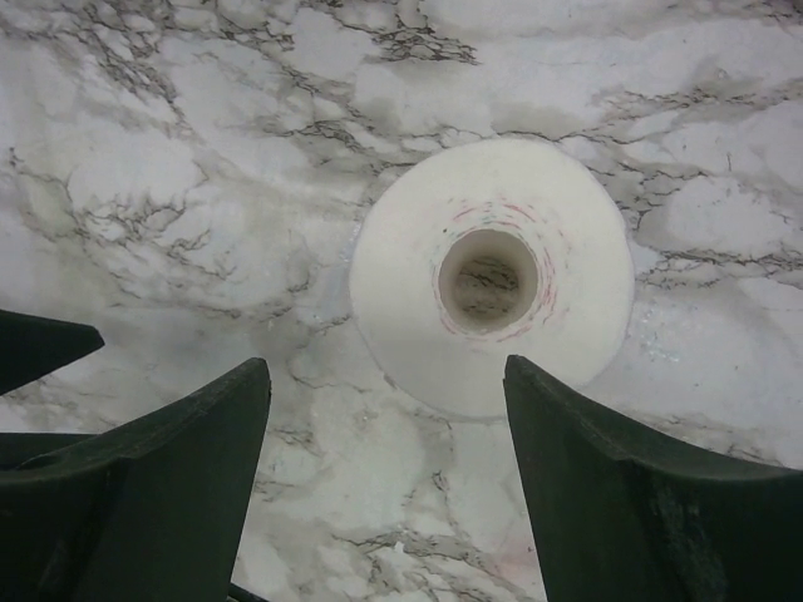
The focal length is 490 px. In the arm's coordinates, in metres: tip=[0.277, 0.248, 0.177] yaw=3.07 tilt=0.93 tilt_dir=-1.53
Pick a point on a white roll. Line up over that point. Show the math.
White roll: pixel (536, 289)
Spot straight below the gripper: (407, 358)
Offset right in the picture ≈ 0.051 m
Offset up in the picture ≈ 0.027 m
Picture right, in the arm's axes = (cos(yaw), sin(yaw)) = (cos(3.07), sin(3.07)) = (-0.997, 0.072)
Picture up, in the arm's axes = (-sin(yaw), cos(yaw)) = (-0.072, -0.997)
Move = offset right × picture right + offset up × picture up = 0.051 × (-0.997, 0.072) + 0.027 × (-0.072, -0.997) = (-0.053, -0.023) m
Goal = tip + move = (0.277, 0.248) + (-0.053, -0.023) = (0.224, 0.225) m
Distance to move = √((-0.053)² + (-0.023)²) = 0.058 m
Already lined up (within 0.02 m)? 0.058 ≥ 0.02, so no
